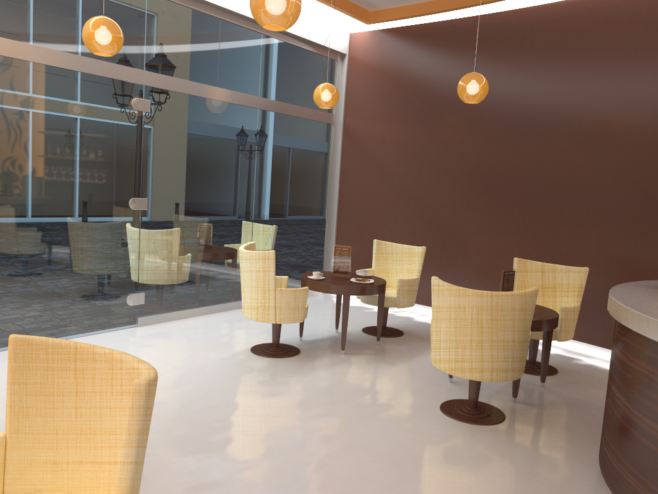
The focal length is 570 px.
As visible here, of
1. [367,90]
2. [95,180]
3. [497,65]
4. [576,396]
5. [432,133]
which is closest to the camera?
[576,396]

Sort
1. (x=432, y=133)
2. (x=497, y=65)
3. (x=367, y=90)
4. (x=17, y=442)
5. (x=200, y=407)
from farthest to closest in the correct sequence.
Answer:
(x=367, y=90) > (x=432, y=133) > (x=497, y=65) > (x=200, y=407) > (x=17, y=442)

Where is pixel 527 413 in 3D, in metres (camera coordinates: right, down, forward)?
(1.50, 1.26, 4.31)

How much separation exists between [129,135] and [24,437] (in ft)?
13.7

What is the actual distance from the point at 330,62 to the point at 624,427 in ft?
21.0

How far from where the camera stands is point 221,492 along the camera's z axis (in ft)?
9.70

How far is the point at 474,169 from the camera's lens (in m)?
7.09

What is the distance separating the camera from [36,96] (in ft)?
16.2

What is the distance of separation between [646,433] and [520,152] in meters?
4.48

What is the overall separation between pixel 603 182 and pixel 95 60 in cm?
522

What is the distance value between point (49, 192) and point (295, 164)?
339cm

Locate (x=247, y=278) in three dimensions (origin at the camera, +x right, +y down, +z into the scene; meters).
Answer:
(-0.74, 0.29, 5.18)

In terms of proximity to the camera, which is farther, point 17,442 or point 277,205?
point 277,205

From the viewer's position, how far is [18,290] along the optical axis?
5012 millimetres

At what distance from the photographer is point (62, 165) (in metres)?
5.18

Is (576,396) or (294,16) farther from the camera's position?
(576,396)

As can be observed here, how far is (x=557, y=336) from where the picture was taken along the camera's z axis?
203 inches

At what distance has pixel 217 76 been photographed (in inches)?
255

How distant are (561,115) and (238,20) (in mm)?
3827

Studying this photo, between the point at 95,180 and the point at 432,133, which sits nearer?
the point at 95,180

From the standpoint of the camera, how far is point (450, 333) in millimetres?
3965

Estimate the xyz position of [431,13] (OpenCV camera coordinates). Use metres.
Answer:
(1.29, -2.95, 7.20)

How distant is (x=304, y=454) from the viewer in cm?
343
